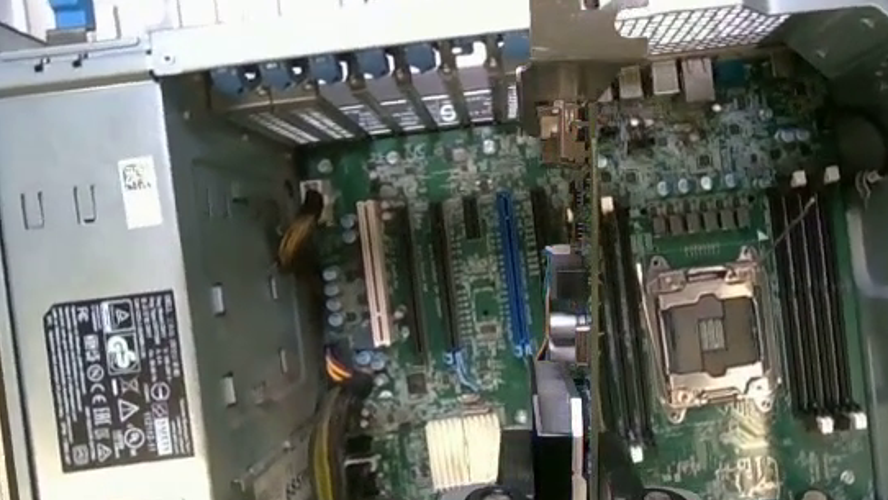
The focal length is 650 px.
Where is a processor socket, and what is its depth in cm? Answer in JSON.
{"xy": [706, 315], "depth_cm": 39.0}
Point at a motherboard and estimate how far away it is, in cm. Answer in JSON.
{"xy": [441, 220], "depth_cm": 38.5}
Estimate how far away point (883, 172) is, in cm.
35.6
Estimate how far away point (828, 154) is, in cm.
39.0
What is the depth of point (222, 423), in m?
0.263
